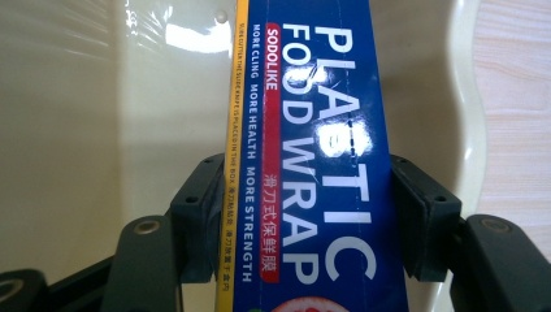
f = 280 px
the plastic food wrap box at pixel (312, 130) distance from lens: 9.0 cm
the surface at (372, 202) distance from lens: 8.6 cm
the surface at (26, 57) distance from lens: 11.7 cm
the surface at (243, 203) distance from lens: 8.3 cm
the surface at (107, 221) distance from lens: 19.5 cm
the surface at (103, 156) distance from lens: 18.6 cm
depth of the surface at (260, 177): 8.5 cm
